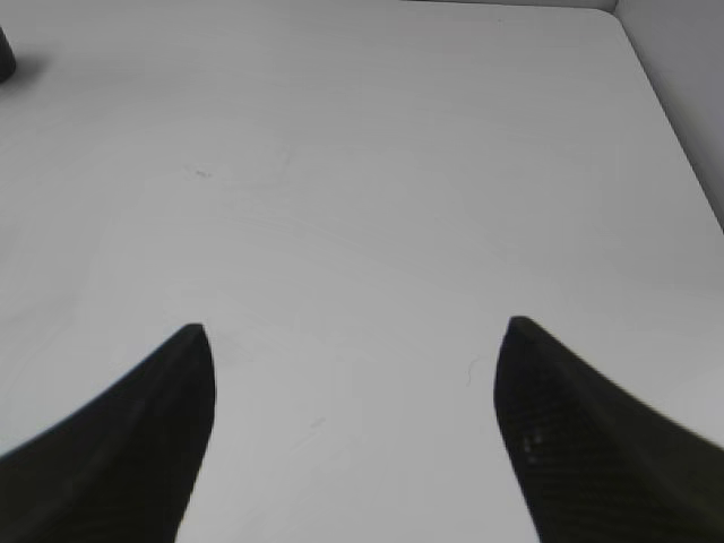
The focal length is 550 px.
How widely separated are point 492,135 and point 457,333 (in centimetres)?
20.4

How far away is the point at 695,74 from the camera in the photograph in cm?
49.6

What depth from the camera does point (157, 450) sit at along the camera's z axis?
0.089m

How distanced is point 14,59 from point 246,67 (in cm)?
20.8

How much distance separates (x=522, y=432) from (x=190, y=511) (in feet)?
0.784

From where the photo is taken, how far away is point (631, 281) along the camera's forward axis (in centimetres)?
39.0

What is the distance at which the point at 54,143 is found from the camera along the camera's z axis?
1.501 ft

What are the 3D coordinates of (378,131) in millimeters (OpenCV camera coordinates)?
(12, -103, 482)

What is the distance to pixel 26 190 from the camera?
1.393 ft

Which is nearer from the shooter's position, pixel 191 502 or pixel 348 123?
pixel 191 502

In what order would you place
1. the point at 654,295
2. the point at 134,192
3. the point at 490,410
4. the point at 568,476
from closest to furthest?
1. the point at 568,476
2. the point at 490,410
3. the point at 654,295
4. the point at 134,192

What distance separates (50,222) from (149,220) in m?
0.070

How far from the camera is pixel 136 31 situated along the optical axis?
56.4 centimetres

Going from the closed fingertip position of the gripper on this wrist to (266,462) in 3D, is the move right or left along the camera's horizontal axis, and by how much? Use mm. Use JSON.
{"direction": "left", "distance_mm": 53}

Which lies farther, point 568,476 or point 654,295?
point 654,295

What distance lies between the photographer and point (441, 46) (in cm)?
56.6

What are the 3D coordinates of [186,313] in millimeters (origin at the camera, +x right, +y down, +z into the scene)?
(-116, 41, 362)

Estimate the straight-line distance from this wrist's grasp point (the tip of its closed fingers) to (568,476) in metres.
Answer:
0.047

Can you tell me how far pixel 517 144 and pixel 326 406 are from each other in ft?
0.925

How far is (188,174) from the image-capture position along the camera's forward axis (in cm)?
44.0

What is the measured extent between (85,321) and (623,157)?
0.429 metres

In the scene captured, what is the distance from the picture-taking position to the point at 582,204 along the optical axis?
43.5 cm

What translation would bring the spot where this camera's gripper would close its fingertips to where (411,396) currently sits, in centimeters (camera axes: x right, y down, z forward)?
(2.9, 6.2, 21.1)

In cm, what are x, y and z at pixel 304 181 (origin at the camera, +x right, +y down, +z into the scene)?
(-4.7, -5.5, 44.0)

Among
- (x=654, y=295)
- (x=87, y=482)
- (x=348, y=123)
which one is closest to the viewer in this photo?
(x=87, y=482)

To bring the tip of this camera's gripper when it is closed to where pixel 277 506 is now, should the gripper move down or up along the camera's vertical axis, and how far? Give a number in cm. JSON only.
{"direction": "down", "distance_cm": 10.8}

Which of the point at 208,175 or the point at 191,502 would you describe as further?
the point at 208,175
